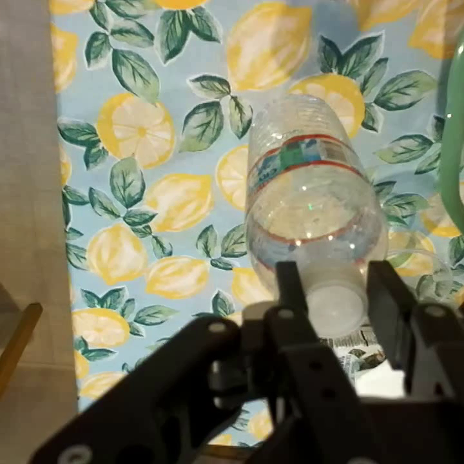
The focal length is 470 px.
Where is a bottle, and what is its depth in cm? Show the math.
Pixel: (314, 220)
Edge pixels: (248, 243), (374, 191)
Size in pixels = √((374 - 248)² + (243 - 191)²) = 136 px
True size ≈ 5.8 cm
Depth = focal length × true size / size in pixels = 470 × 5.8 / 136 = 20.0 cm
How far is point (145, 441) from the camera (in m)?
0.085
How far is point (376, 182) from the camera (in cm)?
50.0
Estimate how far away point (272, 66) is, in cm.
42.6
